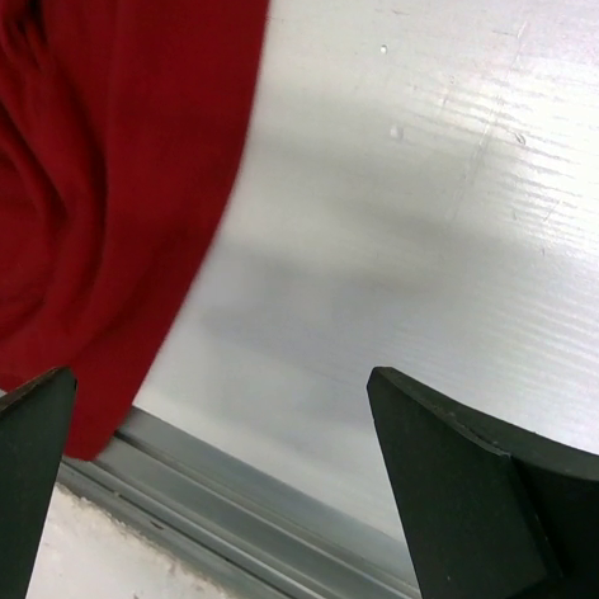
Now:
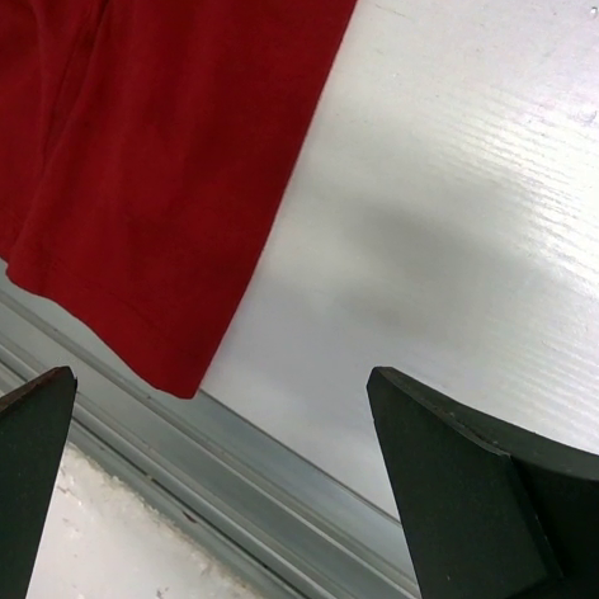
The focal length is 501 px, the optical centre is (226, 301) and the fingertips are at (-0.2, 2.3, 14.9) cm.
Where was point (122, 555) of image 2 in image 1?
[99, 568]
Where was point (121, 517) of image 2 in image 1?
[92, 533]
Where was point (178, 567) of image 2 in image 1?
[146, 571]
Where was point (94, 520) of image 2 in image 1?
[70, 541]
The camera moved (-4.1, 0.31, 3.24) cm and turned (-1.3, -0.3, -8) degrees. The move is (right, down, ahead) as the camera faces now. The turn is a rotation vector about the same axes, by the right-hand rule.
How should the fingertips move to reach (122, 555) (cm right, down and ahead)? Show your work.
Same point in image 1: (99, 568)
Lens distortion: small
With the camera's turn undone = (99, 568) rotated by (1.3, 0.3, 8) degrees = (69, 534)
Disparity in x = 69 − 122 = -53 px
Pixels from centre = 69 − 226 = -157 px
Depth = (focal length × move right − pixels from centre × move ahead) ÷ disparity = (501 × (-4.1) − (-157) × 3.24) ÷ (-53) = (-2054.1 − (-508.68)) ÷ (-53) = -1545.42 ÷ (-53) = 29.2 cm
Right of the camera ≈ -6.1 cm
Down from the camera ≈ 15.0 cm
Offset = (right, down, depth) − fingertips = (-6.1, 15.0, 29.2) − (-0.2, 2.3, 14.9) = (-5.9, 12.7, 14.3) cm
Would closing now pinch that exact spot? no
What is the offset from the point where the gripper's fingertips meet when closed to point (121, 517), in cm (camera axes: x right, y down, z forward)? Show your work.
Same point in image 1: (92, 533)
Lens distortion: small
With the camera's turn undone = (92, 533) rotated by (1.3, 0.3, 8) degrees = (66, 499)
Disparity in x = 66 − 121 = -55 px
Pixels from centre = 66 − 226 = -160 px
Depth = (focal length × move right − pixels from centre × move ahead) ÷ disparity = (501 × (-4.1) − (-160) × 3.24) ÷ (-55) = (-2054.1 − (-518.4)) ÷ (-55) = -1535.7 ÷ (-55) = 27.9 cm
Right of the camera = (x − centre x) × depth ÷ focal length = (121 − 226) × 27.9 ÷ 501 = -5.8 cm
Down from the camera = (y − centre y) × depth ÷ focal length = (517 − 301) × 27.9 ÷ 501 = 12.0 cm
Offset = (right, down, depth) − fingertips = (-5.8, 12.0, 27.9) − (-0.2, 2.3, 14.9) = (-5.6, 9.7, 13.0) cm
Would closing now pinch that exact spot? no
